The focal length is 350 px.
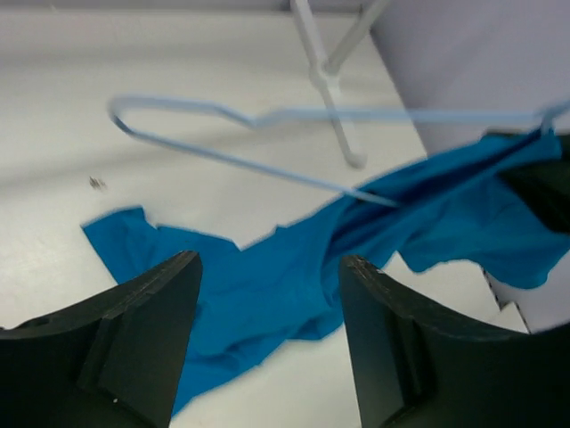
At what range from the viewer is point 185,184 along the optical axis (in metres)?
0.489

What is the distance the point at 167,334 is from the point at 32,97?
1.541 ft

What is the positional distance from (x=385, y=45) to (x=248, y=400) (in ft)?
2.565

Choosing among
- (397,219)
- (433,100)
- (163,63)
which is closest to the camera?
(397,219)

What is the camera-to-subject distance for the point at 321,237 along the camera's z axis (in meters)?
0.274

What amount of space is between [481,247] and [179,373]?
0.935 feet

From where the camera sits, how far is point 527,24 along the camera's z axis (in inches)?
22.60

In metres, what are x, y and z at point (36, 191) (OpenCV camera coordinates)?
(-0.290, -0.033, 0.407)

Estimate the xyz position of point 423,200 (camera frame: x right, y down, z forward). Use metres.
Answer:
(0.103, -0.014, 0.251)

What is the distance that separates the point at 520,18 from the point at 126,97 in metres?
0.649

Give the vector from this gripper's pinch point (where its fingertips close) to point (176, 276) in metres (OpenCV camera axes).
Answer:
(-0.029, 0.002, -0.033)

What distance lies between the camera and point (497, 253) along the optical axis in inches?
12.07

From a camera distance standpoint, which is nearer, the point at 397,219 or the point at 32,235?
the point at 397,219

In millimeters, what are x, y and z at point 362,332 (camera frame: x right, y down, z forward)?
(25, 35, 108)

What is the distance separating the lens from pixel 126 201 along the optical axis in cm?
44.9

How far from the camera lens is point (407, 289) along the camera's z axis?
9.9 centimetres

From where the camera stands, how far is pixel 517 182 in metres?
0.234

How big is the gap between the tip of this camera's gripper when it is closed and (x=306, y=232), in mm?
145

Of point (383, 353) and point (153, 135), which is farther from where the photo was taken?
point (153, 135)

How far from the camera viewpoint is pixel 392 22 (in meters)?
0.771

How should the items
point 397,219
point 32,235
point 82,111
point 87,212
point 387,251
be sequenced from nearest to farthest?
point 397,219, point 387,251, point 32,235, point 87,212, point 82,111

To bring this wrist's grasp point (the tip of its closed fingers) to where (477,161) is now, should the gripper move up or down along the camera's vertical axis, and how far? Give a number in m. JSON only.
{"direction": "up", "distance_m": 0.053}

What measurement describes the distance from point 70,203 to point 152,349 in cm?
39.6

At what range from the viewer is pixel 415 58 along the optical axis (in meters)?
0.751

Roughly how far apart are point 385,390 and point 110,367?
63 mm

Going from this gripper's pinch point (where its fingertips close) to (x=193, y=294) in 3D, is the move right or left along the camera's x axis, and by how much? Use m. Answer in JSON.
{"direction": "left", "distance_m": 0.029}
